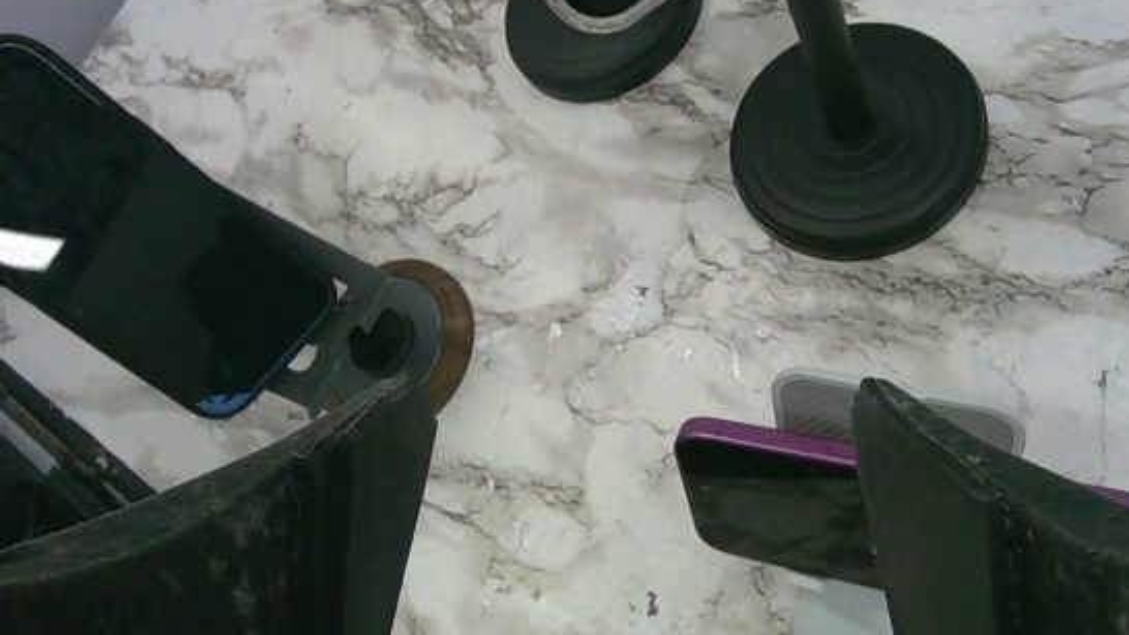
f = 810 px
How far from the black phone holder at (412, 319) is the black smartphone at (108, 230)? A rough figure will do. roughly 140 millimeters
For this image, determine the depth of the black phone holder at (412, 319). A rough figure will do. Estimated at 407 millimeters.
